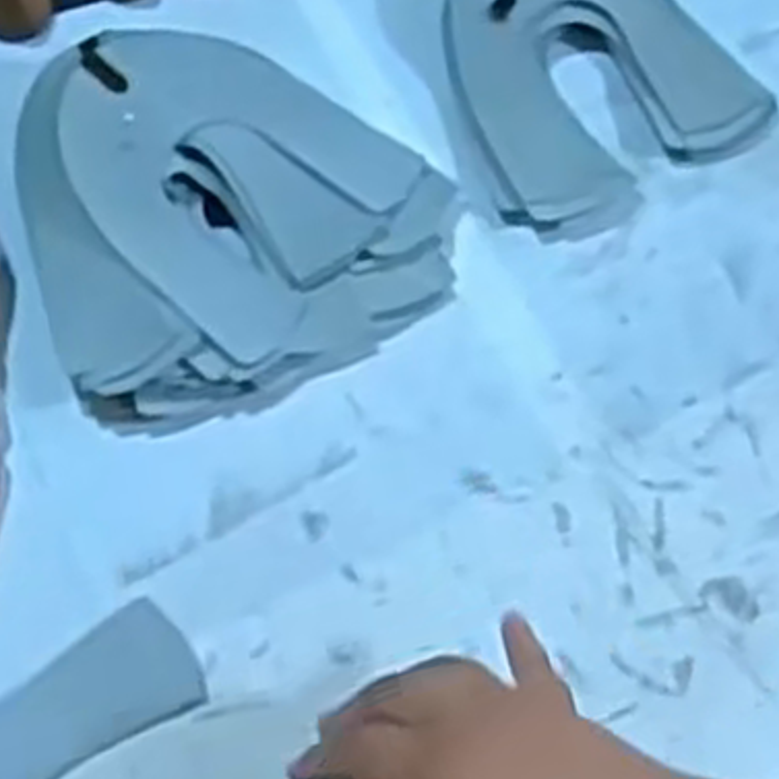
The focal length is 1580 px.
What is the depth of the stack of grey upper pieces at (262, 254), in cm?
79.4
